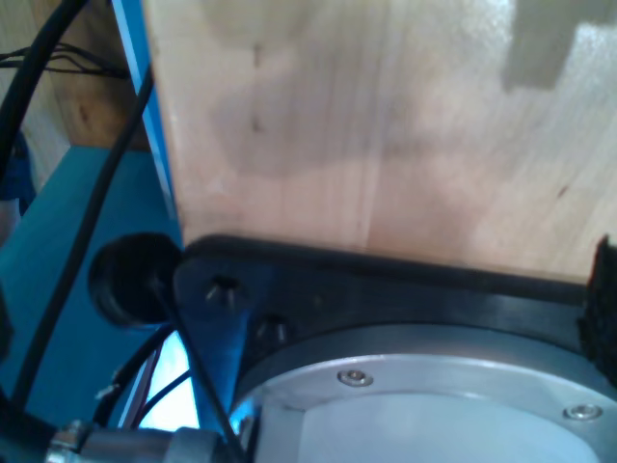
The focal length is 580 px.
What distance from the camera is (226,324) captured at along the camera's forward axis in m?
0.150

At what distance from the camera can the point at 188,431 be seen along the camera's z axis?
0.515 ft

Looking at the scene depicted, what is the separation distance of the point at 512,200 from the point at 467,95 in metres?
0.026

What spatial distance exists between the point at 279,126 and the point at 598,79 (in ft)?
0.179

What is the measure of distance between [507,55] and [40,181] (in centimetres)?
156.3

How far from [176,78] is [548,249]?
0.082 m

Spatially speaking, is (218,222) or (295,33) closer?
(295,33)

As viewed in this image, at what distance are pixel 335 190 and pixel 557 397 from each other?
7.2cm

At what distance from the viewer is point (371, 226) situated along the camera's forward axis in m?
0.126

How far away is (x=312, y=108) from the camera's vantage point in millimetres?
106

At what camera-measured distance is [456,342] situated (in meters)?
0.129

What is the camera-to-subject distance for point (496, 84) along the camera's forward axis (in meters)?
0.099

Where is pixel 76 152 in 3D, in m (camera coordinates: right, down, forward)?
(-0.531, -0.190, 1.367)

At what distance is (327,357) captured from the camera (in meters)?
0.137

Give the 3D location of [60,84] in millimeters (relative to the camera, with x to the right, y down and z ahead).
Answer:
(-528, -323, 1270)

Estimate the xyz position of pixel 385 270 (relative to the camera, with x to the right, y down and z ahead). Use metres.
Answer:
(0.018, 0.008, 0.131)

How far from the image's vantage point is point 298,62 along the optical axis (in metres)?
0.100

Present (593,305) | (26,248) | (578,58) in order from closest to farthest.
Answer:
(578,58) → (593,305) → (26,248)

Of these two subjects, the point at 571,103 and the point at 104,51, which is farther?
the point at 104,51

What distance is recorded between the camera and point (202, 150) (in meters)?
0.117

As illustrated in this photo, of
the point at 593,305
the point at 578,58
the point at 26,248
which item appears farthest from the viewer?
the point at 26,248

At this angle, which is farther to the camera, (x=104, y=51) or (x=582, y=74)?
(x=104, y=51)
